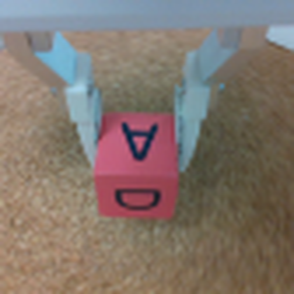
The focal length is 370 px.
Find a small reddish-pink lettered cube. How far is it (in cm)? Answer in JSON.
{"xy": [138, 176], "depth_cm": 16.0}
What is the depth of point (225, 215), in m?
0.22
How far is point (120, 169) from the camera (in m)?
0.16
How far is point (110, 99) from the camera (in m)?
0.27
